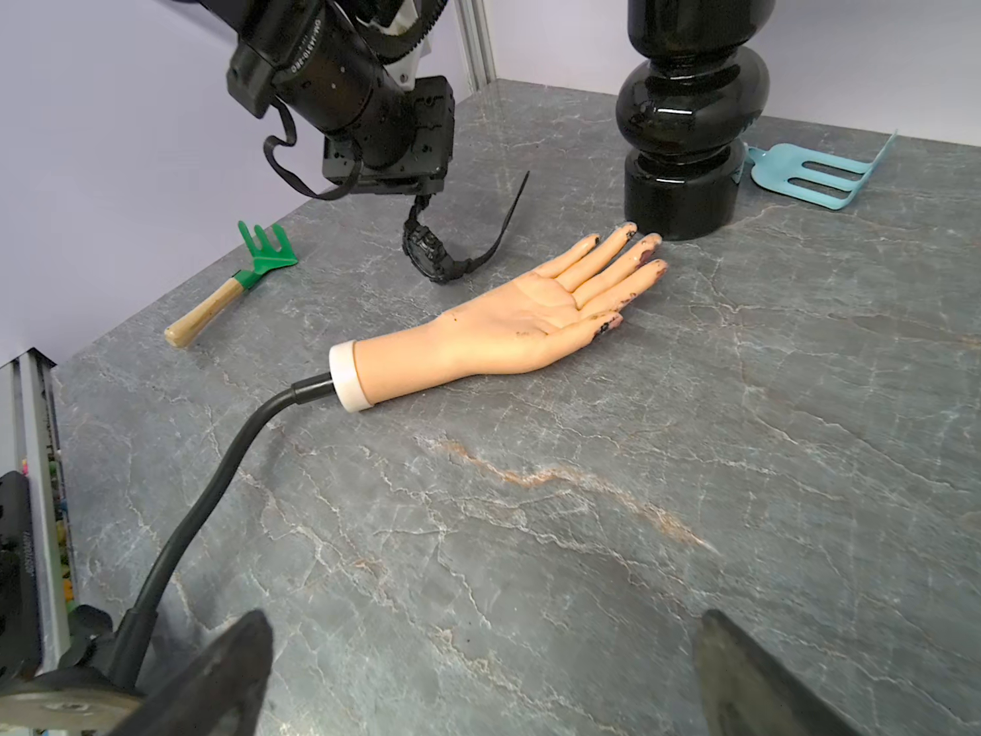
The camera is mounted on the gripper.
Along the gripper's forward direction, how far do the fingertips have left to the blue garden fork at (815, 175)?
(a) 0.346 metres (b) 0.236 metres
Answer: (a)
would 0.2 metres of forward travel leave the gripper short of the watch at (431, 254)
(a) Yes (b) No
Answer: (a)
How far are the gripper fingertips from the black ribbed vase at (684, 137)?
(a) 0.341 metres (b) 0.194 metres
Answer: (a)
What is the lateral distance, with direction, from the gripper tips to the watch at (431, 254)?
(a) left 0.042 metres (b) right 0.042 metres
Answer: (a)
In the photo, does the blue garden fork at (815, 175) appear to the left of the hand?
(a) Yes (b) No
Answer: (b)
For the gripper to line up with the watch at (431, 254), what vertical move in the gripper's own frame is needed in m?
Answer: Up 0.014 metres.
